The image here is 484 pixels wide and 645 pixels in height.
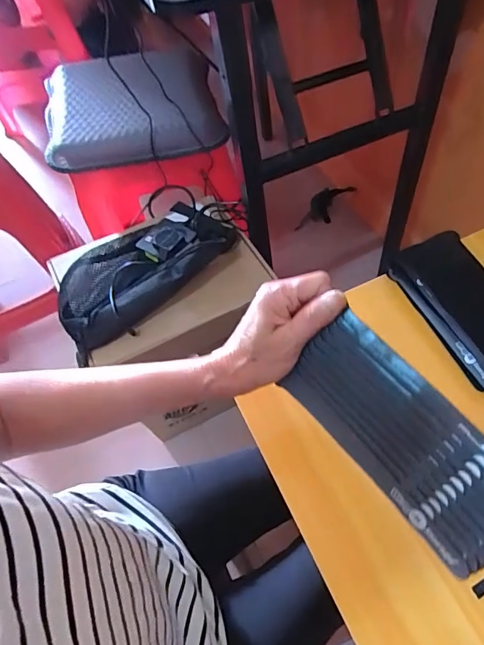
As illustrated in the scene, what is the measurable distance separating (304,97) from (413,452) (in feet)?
2.056

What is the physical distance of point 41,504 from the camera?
26.8 cm

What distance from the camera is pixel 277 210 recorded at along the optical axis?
1411 millimetres

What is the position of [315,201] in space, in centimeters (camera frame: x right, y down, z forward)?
(26.7, -38.5, 134.6)

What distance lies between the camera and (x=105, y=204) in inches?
42.10

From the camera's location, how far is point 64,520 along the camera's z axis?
276mm

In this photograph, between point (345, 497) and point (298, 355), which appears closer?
point (298, 355)

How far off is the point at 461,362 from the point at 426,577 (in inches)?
9.15

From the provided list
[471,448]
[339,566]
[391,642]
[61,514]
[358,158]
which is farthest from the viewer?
[358,158]

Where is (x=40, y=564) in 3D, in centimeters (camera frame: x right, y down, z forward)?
(-10.3, 13.3, 24.3)

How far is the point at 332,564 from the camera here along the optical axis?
0.375 m

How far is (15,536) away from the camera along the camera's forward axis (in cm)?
24.2

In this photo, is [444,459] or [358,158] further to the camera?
[358,158]

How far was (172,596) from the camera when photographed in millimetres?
370

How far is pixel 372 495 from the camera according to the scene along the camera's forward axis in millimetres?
393

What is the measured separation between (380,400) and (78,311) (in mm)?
550

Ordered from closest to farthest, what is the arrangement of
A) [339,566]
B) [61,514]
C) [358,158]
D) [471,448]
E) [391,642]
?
[471,448] < [61,514] < [391,642] < [339,566] < [358,158]

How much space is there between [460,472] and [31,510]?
0.844ft

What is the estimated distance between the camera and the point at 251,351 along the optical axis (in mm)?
303

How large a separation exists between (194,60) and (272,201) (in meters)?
0.543

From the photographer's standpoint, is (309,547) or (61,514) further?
(309,547)

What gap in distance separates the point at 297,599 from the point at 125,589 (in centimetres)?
20.9

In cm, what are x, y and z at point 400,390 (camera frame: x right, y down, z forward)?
(11.6, 4.9, 27.4)
